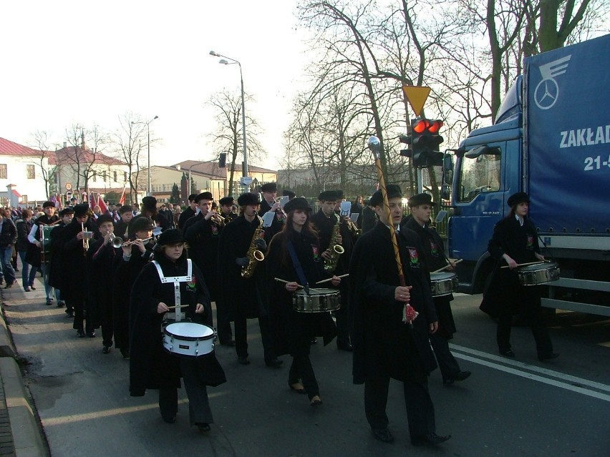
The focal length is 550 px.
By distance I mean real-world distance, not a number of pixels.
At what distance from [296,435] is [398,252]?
180 cm

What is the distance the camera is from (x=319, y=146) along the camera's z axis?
2195 cm

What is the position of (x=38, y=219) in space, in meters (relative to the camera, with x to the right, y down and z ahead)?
(-5.97, -0.19, 12.41)

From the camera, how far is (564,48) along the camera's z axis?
7156 mm

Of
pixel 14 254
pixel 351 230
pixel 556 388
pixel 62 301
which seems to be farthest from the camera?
pixel 14 254

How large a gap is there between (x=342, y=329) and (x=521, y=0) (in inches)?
640

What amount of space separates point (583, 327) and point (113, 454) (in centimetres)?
679

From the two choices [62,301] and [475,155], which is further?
[62,301]

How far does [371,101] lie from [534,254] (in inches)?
606

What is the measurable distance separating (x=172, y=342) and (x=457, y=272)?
570cm

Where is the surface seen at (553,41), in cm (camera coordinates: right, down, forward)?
(730, -551, 1628)

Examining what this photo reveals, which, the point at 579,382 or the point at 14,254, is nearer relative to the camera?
the point at 579,382

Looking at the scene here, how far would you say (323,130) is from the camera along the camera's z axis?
837 inches

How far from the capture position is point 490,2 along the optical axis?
62.4 ft

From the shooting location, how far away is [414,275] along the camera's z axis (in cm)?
431

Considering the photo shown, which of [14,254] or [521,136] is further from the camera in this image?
[14,254]

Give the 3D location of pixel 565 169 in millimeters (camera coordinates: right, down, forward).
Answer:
(3364, -768, 7172)

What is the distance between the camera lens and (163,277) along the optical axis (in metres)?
4.80

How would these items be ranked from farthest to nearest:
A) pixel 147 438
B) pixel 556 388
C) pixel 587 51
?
1. pixel 587 51
2. pixel 556 388
3. pixel 147 438

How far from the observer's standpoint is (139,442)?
4629 mm

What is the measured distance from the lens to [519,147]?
802 centimetres

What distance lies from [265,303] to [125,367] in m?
1.99

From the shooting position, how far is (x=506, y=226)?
21.6 ft
